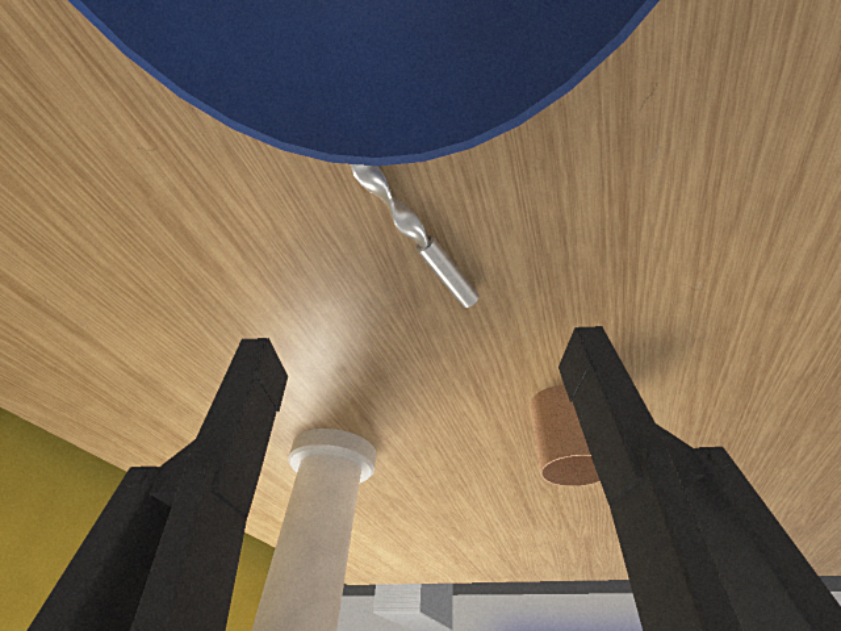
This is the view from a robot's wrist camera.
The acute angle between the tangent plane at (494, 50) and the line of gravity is 41 deg.
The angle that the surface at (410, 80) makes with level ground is 46 deg.
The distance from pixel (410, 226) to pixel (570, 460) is 237 mm.
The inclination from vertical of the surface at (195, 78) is 16 deg.
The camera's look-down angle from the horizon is 46 deg.
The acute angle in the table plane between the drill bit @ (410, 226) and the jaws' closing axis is 56 deg.
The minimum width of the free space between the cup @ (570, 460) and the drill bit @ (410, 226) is 121 mm.
